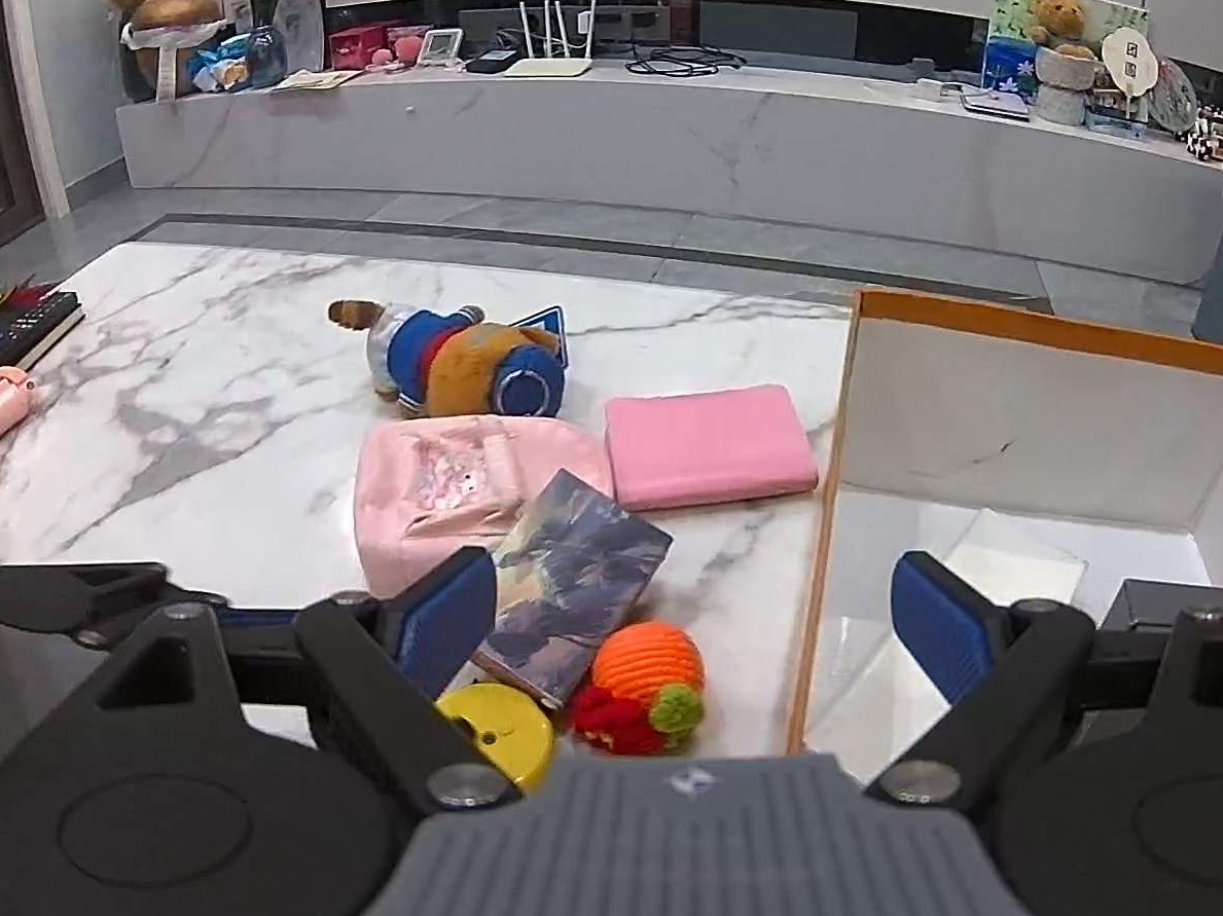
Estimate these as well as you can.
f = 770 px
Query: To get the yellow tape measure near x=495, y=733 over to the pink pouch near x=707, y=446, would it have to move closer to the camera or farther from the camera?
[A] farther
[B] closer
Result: [A]
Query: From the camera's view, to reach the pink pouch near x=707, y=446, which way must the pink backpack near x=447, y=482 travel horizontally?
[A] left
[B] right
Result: [B]
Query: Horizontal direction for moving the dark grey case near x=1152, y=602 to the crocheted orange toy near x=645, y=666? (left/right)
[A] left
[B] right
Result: [A]
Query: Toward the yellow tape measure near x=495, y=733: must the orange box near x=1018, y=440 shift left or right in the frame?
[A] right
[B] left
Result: [B]
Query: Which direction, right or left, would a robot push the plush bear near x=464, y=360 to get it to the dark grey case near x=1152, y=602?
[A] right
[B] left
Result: [A]
